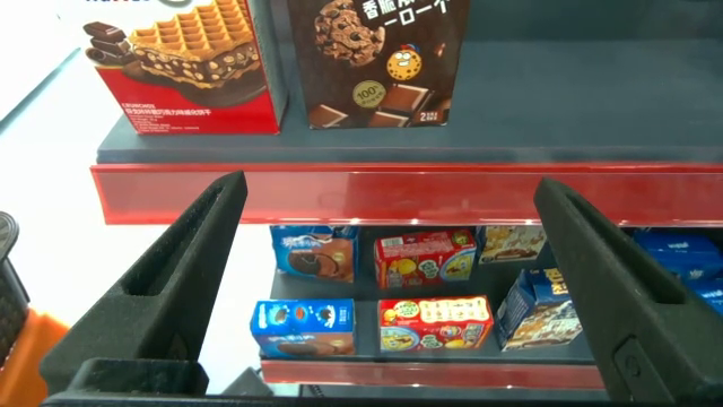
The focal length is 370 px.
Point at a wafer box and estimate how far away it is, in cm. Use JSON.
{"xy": [186, 62], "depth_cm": 20.1}
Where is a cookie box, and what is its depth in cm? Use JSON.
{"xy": [379, 57], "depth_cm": 20.1}
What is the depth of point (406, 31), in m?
0.191
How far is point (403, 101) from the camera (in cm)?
22.3
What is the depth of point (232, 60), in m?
0.201
